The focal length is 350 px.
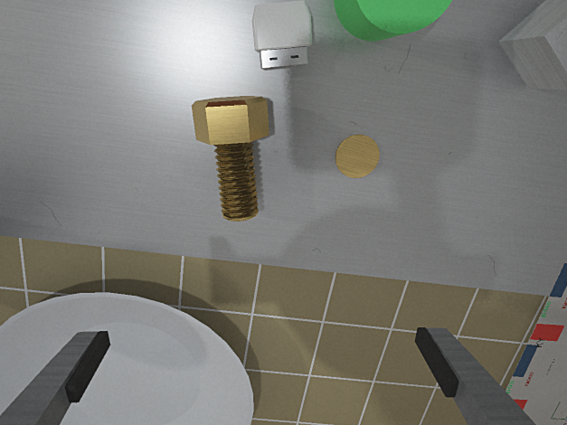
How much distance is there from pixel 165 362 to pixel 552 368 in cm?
27.7

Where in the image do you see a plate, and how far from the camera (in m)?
(136, 381), 0.241 m

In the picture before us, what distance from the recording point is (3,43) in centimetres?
16.0

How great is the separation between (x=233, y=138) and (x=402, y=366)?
20.6 cm

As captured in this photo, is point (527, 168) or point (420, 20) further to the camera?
point (527, 168)

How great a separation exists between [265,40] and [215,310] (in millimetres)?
164

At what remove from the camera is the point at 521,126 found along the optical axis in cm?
19.2

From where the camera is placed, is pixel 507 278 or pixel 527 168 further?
pixel 507 278

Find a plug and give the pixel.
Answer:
(282, 33)

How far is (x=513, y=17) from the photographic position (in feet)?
0.562

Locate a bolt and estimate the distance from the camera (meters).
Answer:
[237,156], 0.165 meters

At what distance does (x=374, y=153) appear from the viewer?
0.626 feet

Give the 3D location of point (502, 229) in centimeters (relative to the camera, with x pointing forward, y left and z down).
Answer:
(21.6, -13.2, 1.0)

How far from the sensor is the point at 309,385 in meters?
0.258

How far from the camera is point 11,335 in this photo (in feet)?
0.658

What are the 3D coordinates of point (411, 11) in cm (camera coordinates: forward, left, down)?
(13.4, -4.9, -7.8)

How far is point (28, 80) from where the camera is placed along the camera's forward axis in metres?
0.167

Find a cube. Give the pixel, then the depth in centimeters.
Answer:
(556, 41), 14.8 centimeters

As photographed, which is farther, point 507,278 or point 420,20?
point 507,278

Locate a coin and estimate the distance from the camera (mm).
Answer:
[357, 155], 191 mm

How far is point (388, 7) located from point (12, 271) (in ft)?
0.814

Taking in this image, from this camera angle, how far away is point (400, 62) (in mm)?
176
